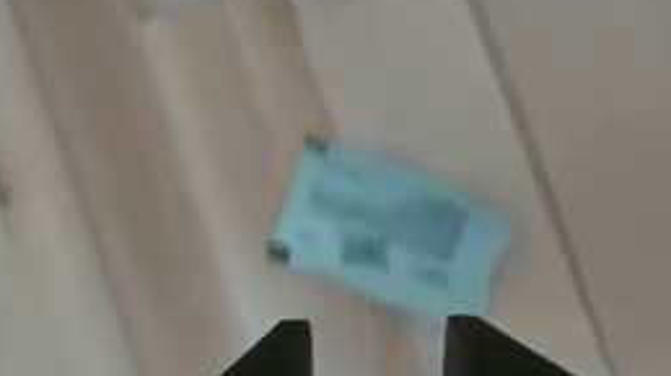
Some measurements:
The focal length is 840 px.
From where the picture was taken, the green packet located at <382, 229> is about 8.7 inches away.
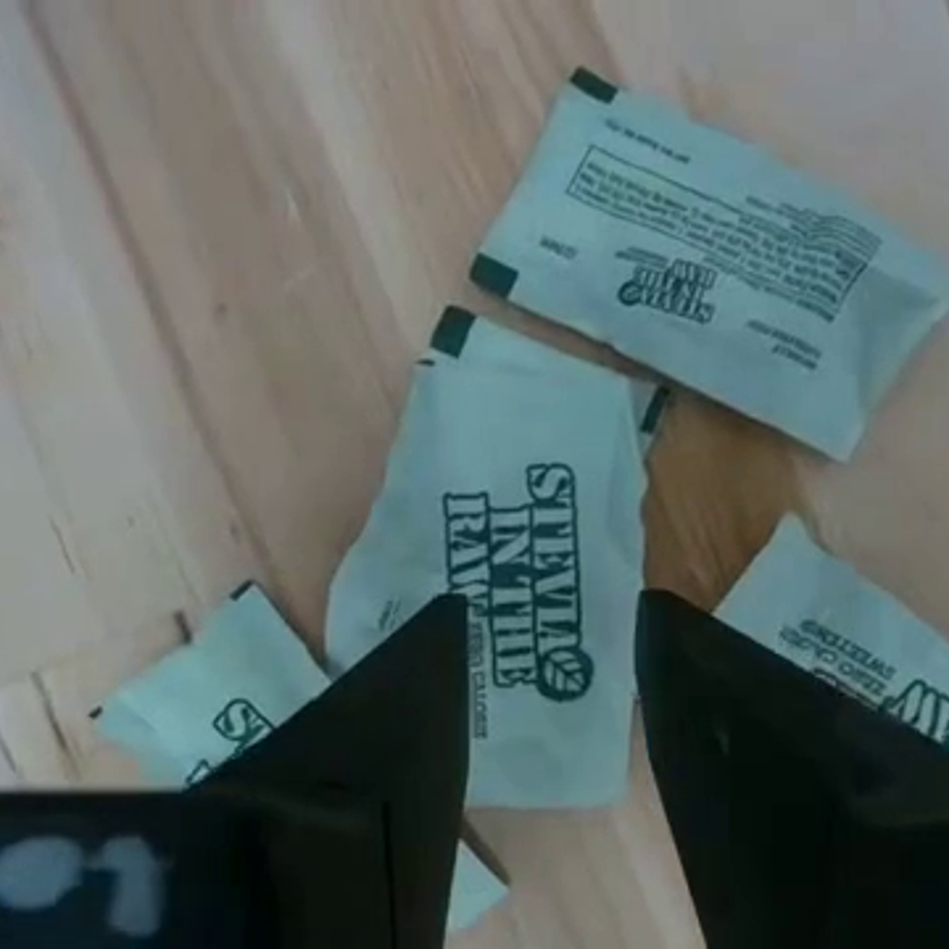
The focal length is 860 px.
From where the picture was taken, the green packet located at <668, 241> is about 4.6 inches away.
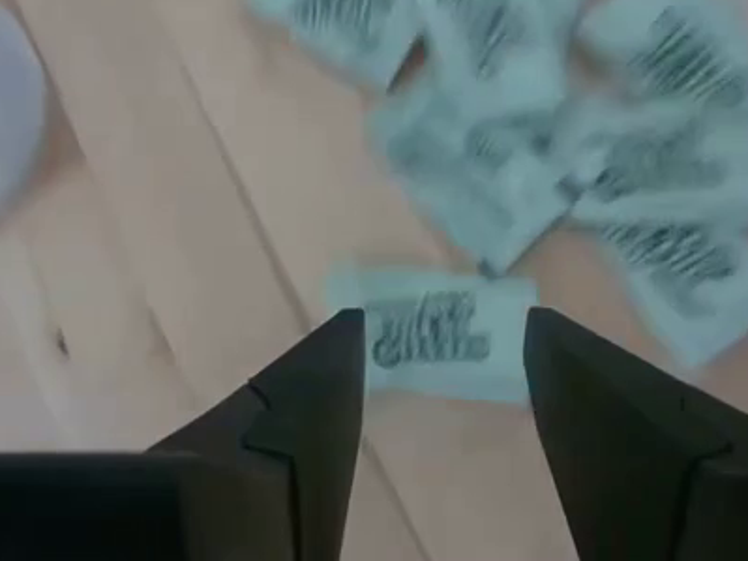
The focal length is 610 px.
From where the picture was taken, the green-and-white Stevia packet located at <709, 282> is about 6.3 inches away.
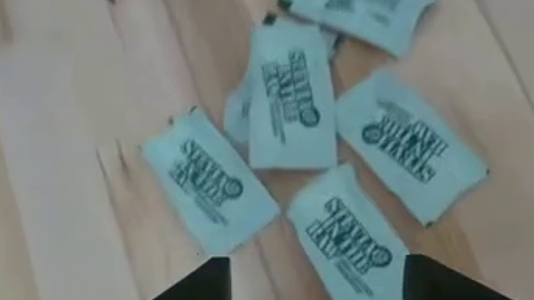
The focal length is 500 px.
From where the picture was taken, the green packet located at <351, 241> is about 7.7 inches away.
